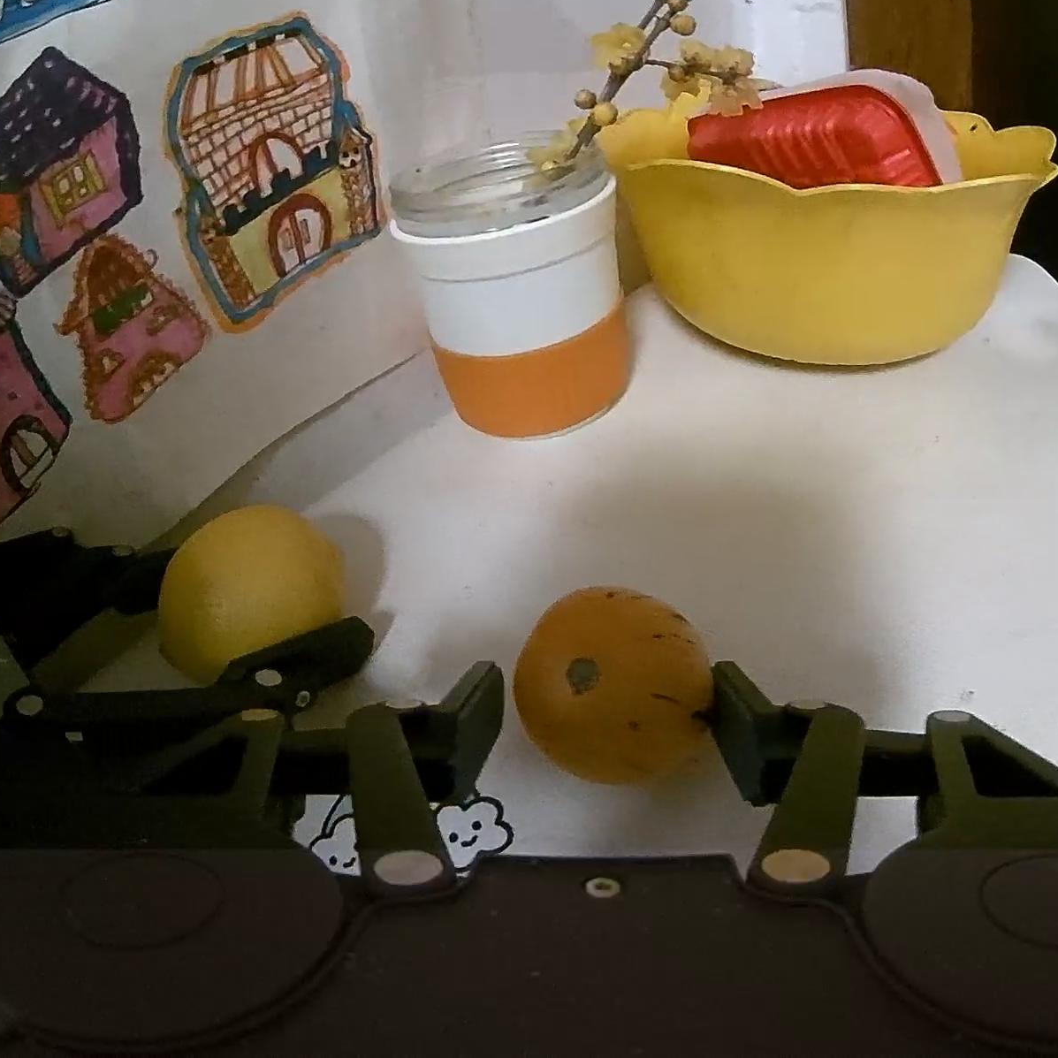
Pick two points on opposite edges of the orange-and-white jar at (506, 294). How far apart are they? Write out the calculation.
Real size: about 7.2 cm
Endpoints: (426, 316), (616, 264)
Apparent size = sqrt((616 - 426)^2 + (316 - 264)^2) = 197 px
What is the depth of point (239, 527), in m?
0.17
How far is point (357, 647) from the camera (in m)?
0.18
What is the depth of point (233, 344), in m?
0.20
